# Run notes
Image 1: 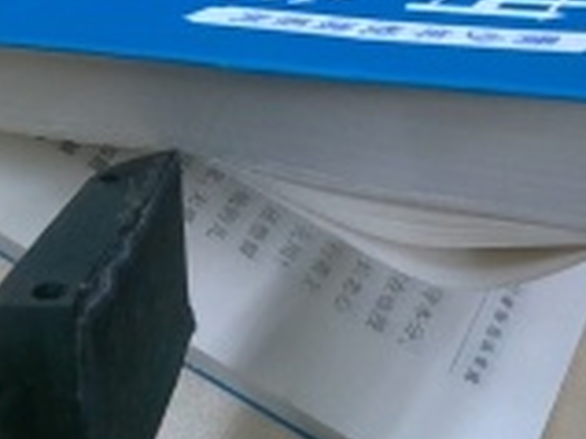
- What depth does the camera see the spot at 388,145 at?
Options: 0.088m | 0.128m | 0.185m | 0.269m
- 0.088m
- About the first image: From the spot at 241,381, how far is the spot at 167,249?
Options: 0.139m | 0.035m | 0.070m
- 0.070m
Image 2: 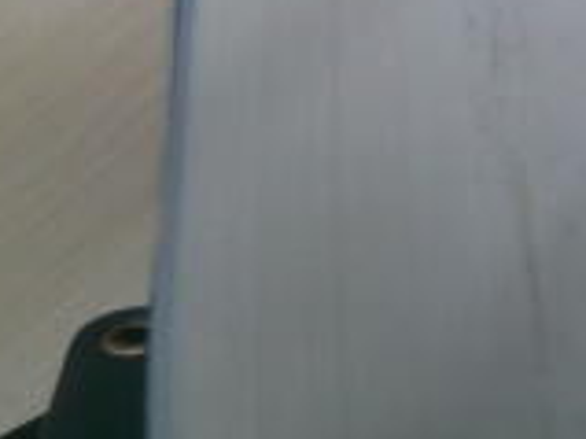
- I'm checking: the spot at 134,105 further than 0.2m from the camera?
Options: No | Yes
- Yes
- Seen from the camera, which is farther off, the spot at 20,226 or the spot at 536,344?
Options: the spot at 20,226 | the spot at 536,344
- the spot at 20,226
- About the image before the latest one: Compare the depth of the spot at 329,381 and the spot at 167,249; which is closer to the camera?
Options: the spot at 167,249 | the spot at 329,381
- the spot at 167,249
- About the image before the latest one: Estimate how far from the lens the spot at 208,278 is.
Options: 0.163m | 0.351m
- 0.163m
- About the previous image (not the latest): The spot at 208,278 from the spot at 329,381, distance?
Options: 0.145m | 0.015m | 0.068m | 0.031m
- 0.031m
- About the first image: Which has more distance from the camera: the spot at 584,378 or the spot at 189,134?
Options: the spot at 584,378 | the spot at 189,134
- the spot at 584,378
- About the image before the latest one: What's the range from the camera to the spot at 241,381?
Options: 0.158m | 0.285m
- 0.158m
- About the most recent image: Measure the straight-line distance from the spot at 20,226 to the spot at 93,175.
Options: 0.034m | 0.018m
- 0.034m
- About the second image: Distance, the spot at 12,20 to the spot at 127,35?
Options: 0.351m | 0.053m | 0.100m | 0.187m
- 0.053m
